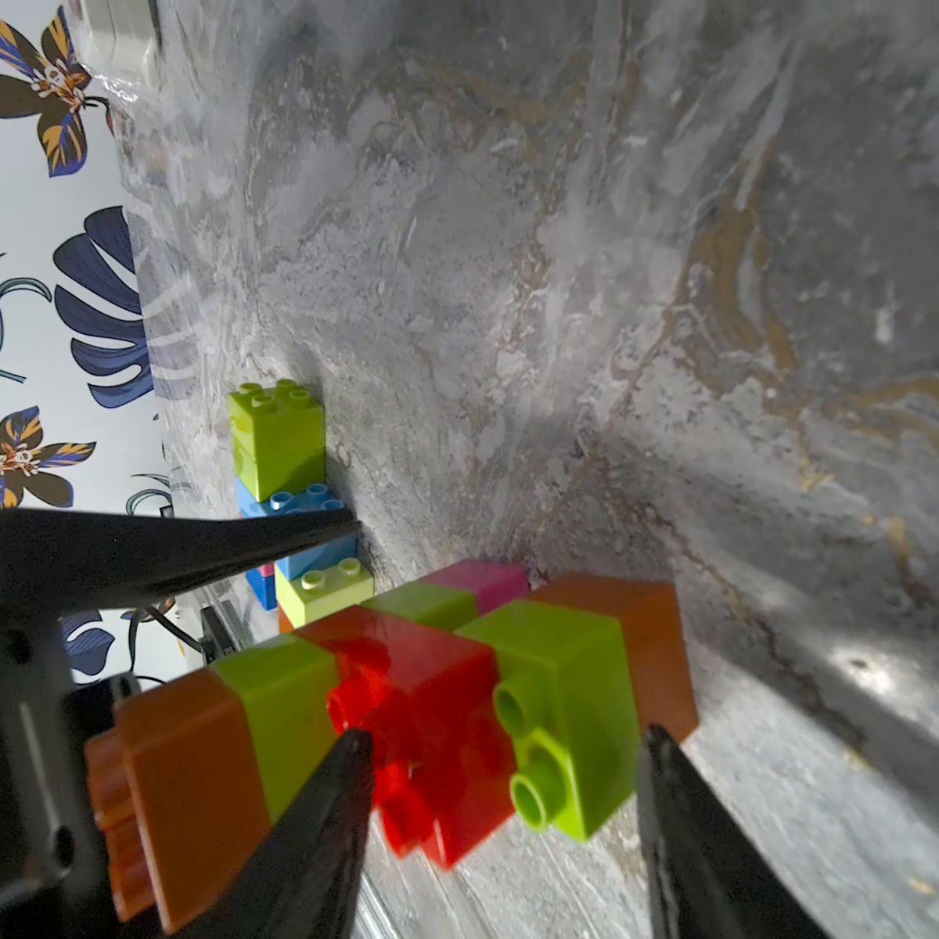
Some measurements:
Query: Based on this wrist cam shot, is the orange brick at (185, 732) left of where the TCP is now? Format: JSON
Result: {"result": true}
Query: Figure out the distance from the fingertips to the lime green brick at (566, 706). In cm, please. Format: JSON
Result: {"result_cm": 1.8}
